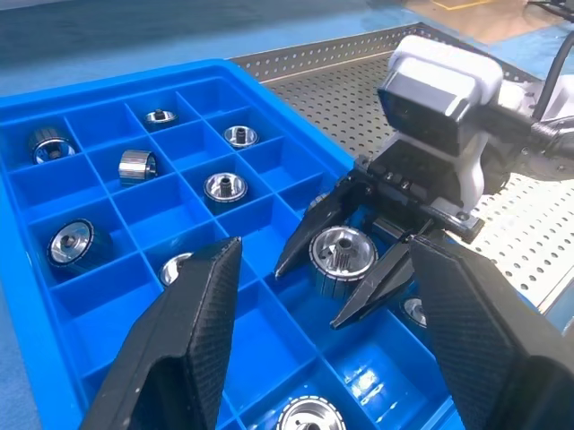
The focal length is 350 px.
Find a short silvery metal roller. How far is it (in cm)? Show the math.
Position in the image: (343, 254)
Edge pixels: (316, 285), (360, 231)
Size in the image = √((360 − 316)² + (285 − 231)²) = 70 px
True size ≈ 3.7 cm
Distance = focal length × true size / size in the image = 350 × 3.7 / 70 = 18.5 cm
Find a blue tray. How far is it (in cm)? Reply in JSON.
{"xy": [371, 367], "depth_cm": 21.3}
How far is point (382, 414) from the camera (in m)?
0.196
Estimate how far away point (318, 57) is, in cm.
49.5
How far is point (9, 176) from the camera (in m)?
0.231
